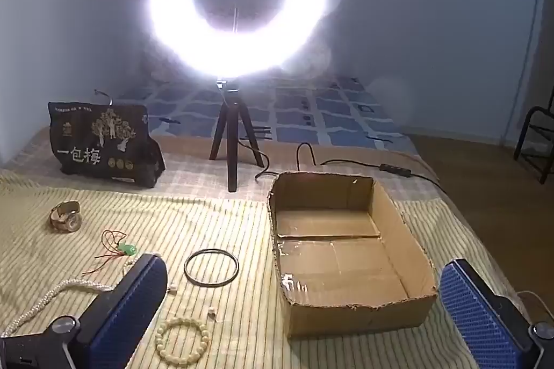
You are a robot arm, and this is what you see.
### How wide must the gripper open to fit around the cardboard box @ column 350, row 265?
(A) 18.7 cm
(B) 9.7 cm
A

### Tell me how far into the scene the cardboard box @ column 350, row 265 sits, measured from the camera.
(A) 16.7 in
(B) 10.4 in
A

